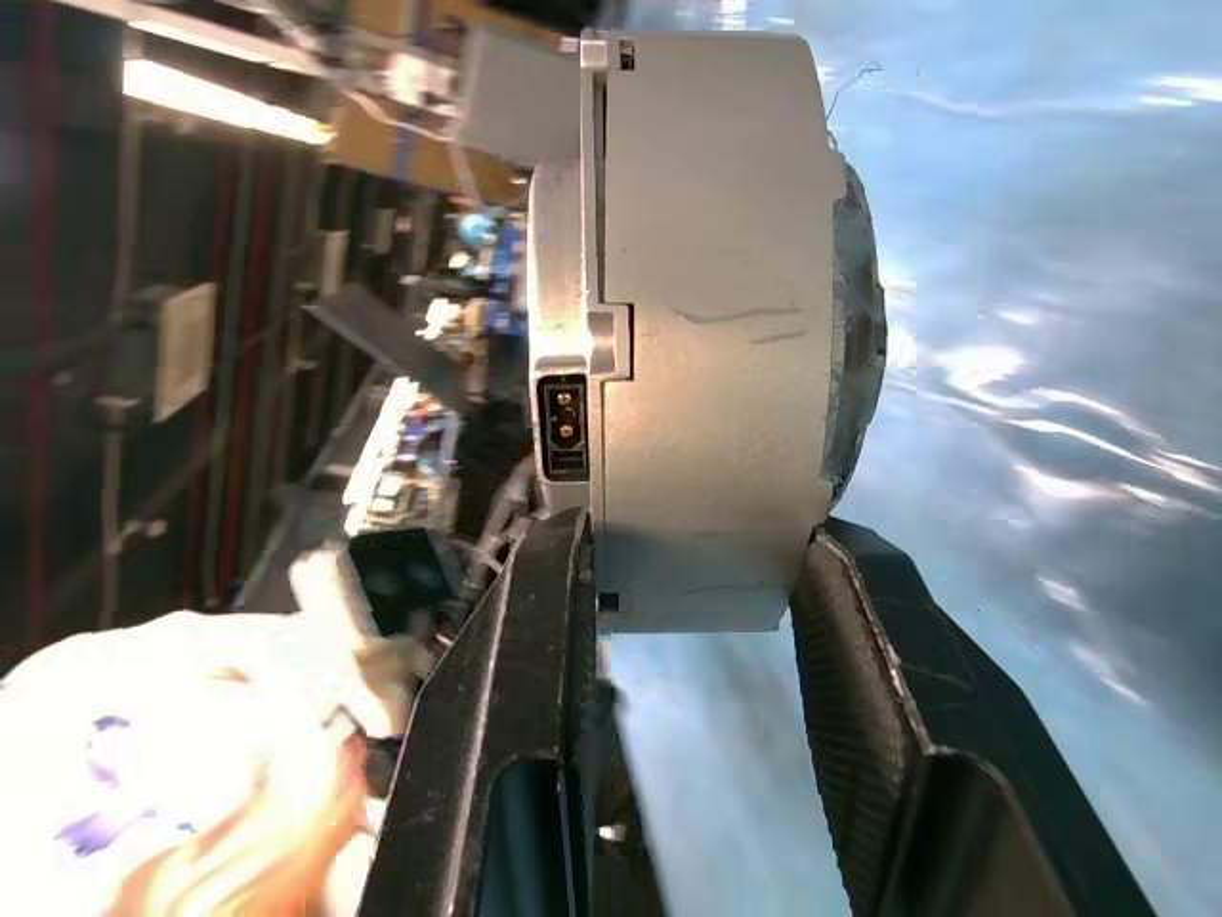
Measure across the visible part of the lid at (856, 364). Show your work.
True size ≈ 3.3 cm
Edges: (852, 475), (863, 190)
Apparent size = √((863 - 852)² + (475 - 190)²) = 285 px
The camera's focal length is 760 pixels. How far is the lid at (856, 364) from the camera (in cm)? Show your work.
Distance = focal length × true size / apparent size = 760 × 3.3 / 285 = 8.8 cm
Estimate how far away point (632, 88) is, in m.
0.09
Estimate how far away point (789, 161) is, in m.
0.09
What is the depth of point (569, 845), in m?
0.06
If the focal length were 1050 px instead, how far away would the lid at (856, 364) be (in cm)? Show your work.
Distance = focal length × true size / apparent size = 1050 × 3.3 / 285 = 12.2 cm
